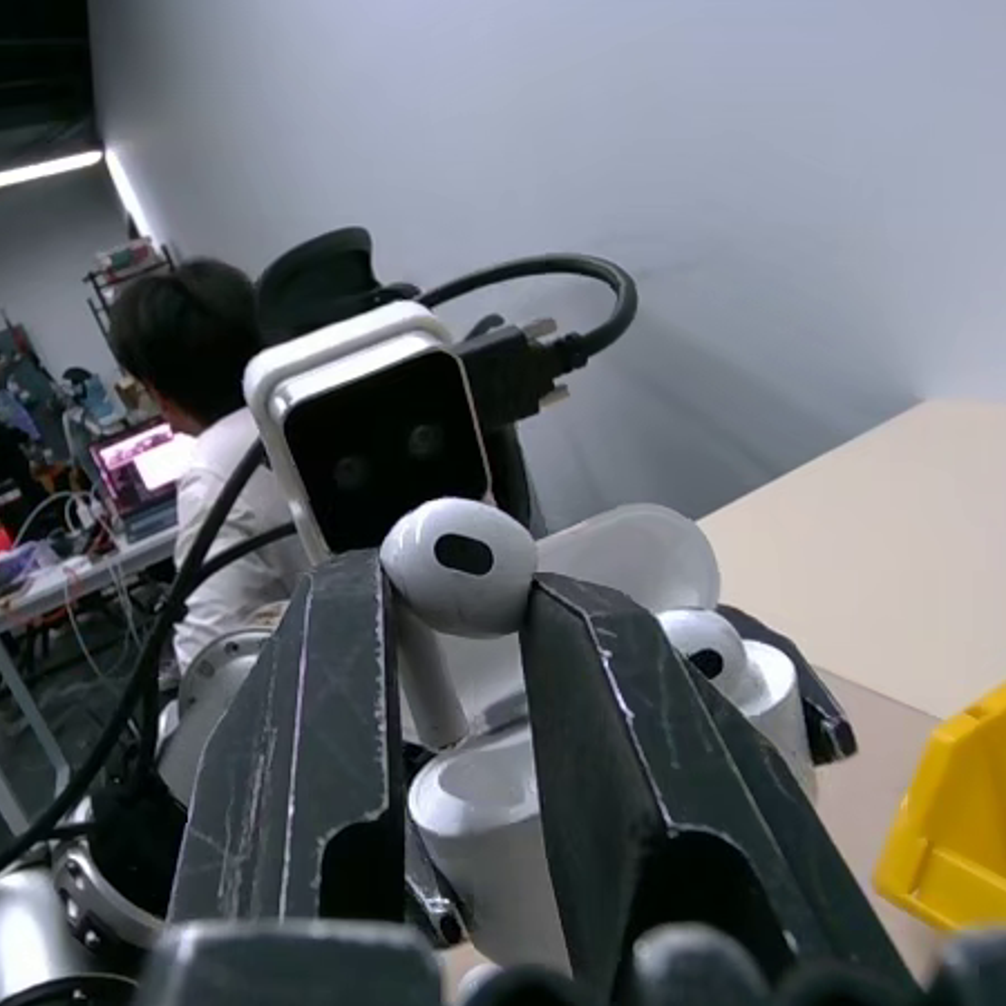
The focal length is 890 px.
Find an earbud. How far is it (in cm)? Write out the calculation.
Pixel: (459, 560)
Opposite edges: (382, 546), (529, 585)
Span in the image = √((529 − 382)² + (585 − 546)²) = 152 px
Real span ≈ 1.7 cm
Distance = focal length × real span / span in the image = 890 × 1.7 / 152 = 10.0 cm
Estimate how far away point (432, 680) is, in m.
0.106
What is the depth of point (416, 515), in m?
0.102
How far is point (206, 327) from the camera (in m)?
1.064
